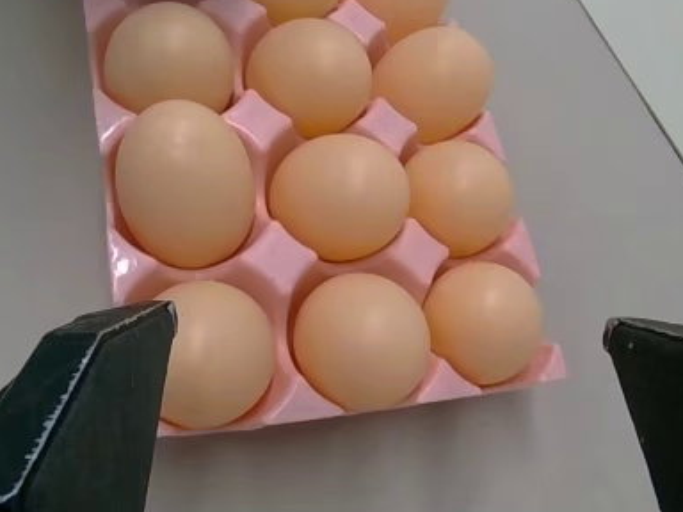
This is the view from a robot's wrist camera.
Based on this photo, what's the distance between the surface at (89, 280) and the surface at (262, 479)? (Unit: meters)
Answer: around 0.080 meters
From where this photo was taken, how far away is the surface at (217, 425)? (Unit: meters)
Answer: around 0.178 meters
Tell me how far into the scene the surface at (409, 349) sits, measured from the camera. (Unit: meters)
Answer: around 0.191 meters
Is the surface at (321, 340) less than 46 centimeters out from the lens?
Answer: yes
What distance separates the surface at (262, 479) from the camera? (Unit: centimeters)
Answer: around 20.3 centimeters
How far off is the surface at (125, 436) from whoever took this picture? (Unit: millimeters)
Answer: around 81 millimeters
